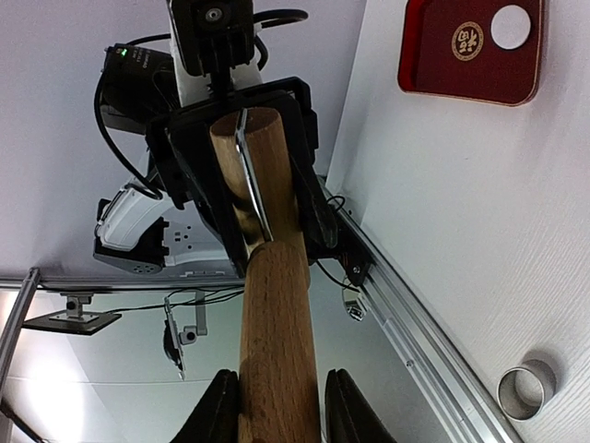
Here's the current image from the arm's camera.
### Would the gripper be described as being to the right of the small dough at (511, 23)?
no

### From the camera's view, to reach the small dough at (511, 23), which way must the wooden roller at (277, 354) travel horizontally?
right

### If the gripper has to avoid the small dough at (511, 23), which way should it move vertically in the image, up or down?
down

### depth relative to the camera, the small dough at (511, 23) vs the wooden roller at (277, 354): farther or closer?
farther

